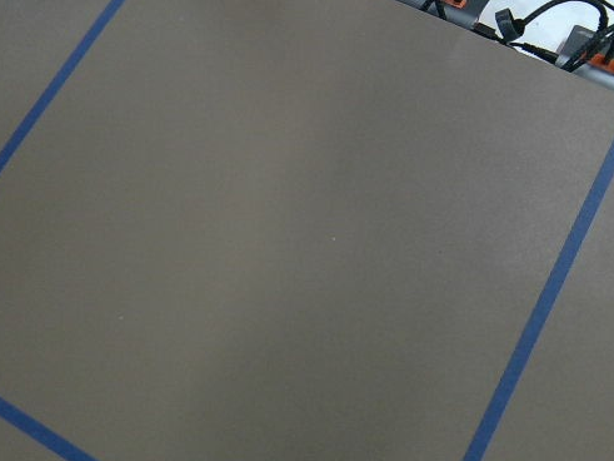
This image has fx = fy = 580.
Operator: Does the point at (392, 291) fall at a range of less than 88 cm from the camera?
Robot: yes
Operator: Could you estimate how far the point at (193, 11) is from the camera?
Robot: 46.8 cm
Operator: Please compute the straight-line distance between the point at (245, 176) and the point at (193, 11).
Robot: 15.0 cm
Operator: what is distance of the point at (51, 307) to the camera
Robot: 41.0 cm
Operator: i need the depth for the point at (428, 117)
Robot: 42.5 cm
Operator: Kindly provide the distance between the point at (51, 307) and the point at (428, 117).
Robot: 30.1 cm
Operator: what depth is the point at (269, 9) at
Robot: 46.3 cm
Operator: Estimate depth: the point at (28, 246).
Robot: 42.4 cm
